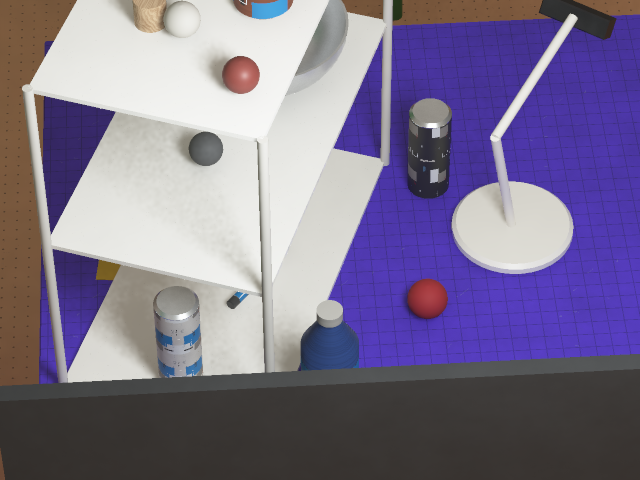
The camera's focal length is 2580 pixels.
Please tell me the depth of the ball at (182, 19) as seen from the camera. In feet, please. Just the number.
9.0
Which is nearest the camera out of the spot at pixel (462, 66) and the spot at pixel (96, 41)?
spot at pixel (96, 41)
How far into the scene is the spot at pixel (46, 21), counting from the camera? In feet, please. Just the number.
14.8
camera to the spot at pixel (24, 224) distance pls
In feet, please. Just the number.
13.7
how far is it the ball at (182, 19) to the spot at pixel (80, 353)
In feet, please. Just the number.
1.8
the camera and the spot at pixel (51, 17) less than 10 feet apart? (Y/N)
N.
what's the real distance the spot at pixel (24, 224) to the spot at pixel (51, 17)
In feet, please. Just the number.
1.6
